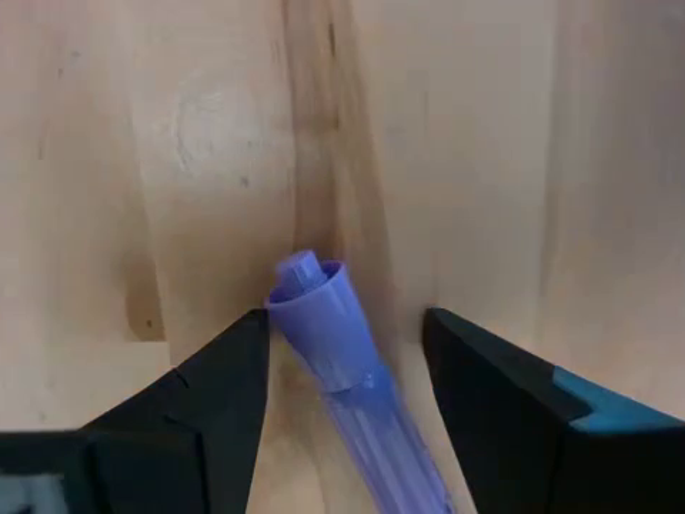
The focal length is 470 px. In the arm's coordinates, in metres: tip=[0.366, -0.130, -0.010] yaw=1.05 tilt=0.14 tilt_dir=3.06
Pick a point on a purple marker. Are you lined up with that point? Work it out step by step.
Purple marker: at (313, 304)
Spot straight below the gripper: (357, 331)
Offset right in the image ≈ -0.010 m
Offset up in the image ≈ 0.011 m
Image right, in the arm's axes = (cos(yaw), sin(yaw)) = (cos(1.05), sin(1.05)) = (0.498, 0.867)
Image up, in the arm's axes = (-sin(yaw), cos(yaw)) = (-0.867, 0.498)
Move = offset right × image right + offset up × image up = -0.010 × (0.498, 0.867) + 0.011 × (-0.867, 0.498) = (-0.015, -0.003) m
Goal = tip + move = (0.366, -0.130) + (-0.015, -0.003) = (0.351, -0.133) m
Length of the move = √((-0.015)² + (-0.003)²) = 0.015 m
Lined up (within 0.02 m)? 0.015 < 0.02, so yes
